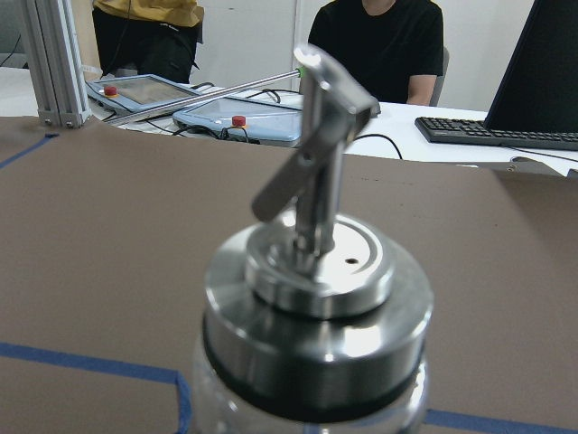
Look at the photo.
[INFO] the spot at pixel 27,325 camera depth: 0.289 m
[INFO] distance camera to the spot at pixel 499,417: 0.250 m
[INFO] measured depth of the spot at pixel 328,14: 1.446 m
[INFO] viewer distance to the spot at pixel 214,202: 0.456 m
